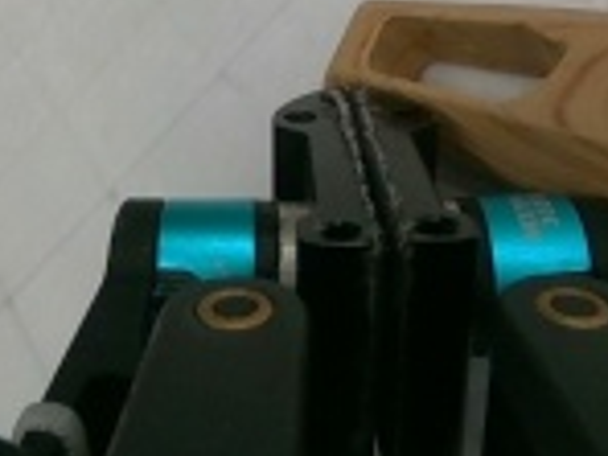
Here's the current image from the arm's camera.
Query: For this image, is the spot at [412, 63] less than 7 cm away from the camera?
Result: nope
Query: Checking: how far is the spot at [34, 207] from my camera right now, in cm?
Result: 14 cm
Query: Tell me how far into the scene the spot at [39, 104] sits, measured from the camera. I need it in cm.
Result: 15 cm
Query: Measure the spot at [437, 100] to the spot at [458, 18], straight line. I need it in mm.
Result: 12 mm
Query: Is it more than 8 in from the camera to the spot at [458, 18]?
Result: nope
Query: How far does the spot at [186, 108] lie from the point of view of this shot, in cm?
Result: 13 cm
